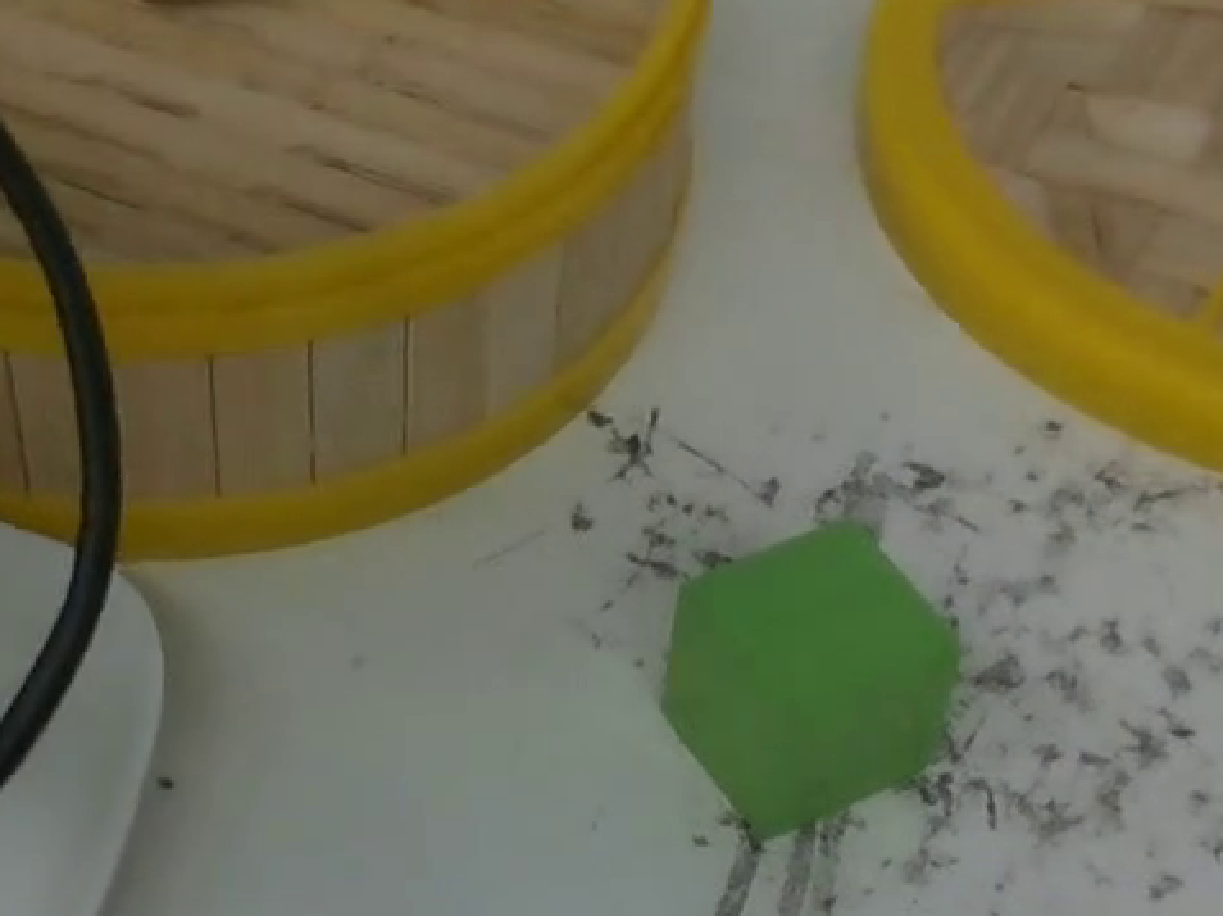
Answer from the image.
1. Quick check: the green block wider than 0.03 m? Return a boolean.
true
